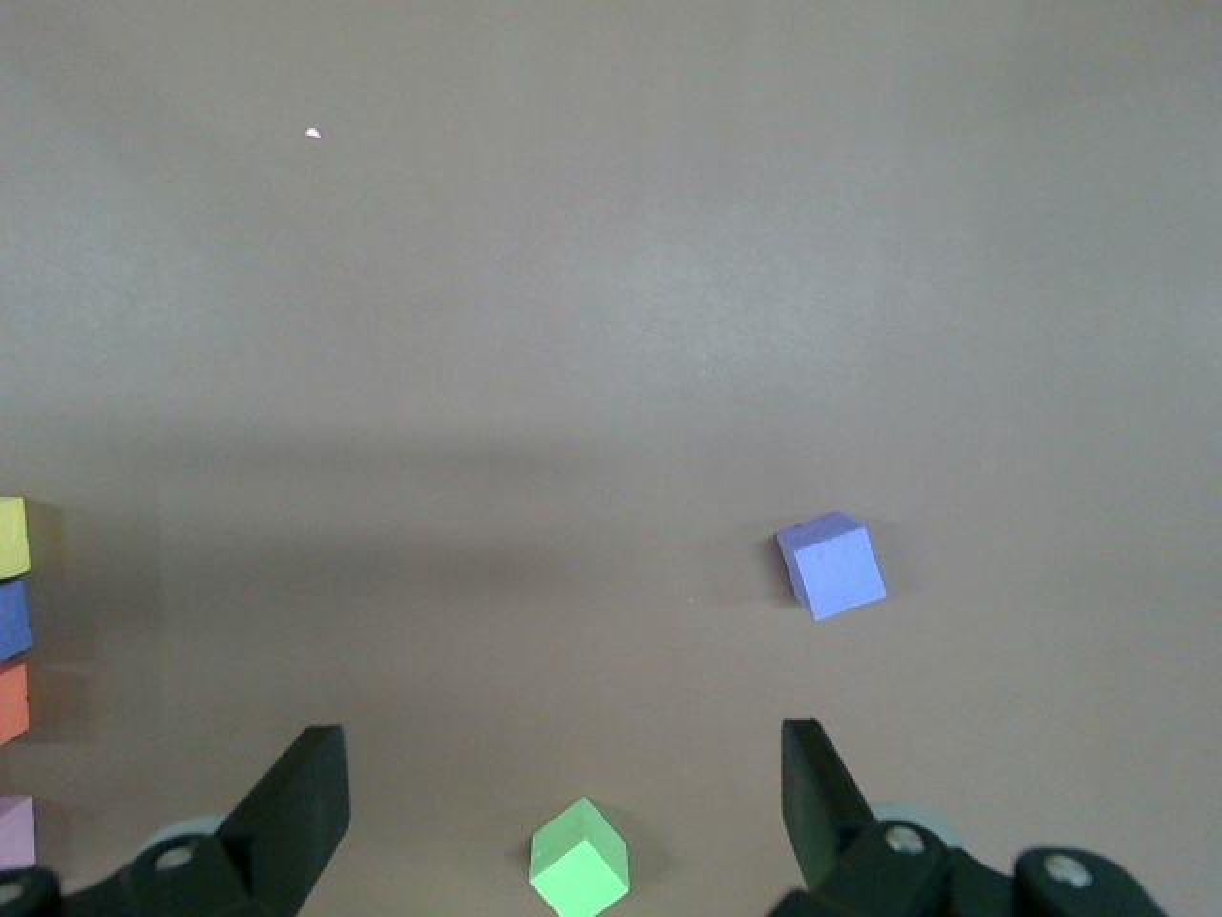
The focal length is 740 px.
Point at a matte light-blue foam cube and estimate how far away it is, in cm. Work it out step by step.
Position in the image: (829, 553)
Endpoints: (816, 520), (847, 611)
Size in pixels = sqrt((847 - 816)^2 + (611 - 520)^2) = 96 px
Actual size: about 7.6 cm
Distance = focal length * actual size / size in pixels = 740 * 7.6 / 96 = 58.6 cm
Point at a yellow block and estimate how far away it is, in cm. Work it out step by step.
Position in the image: (14, 545)
Endpoints: (15, 497), (15, 575)
Size in pixels = 575 - 497 = 78 px
Actual size: about 6.4 cm
Distance = focal length * actual size / size in pixels = 740 * 6.4 / 78 = 60.7 cm
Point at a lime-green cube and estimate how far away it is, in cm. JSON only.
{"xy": [579, 854], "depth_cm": 59.5}
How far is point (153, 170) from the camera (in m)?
0.571
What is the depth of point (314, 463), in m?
0.605
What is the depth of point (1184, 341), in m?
0.602
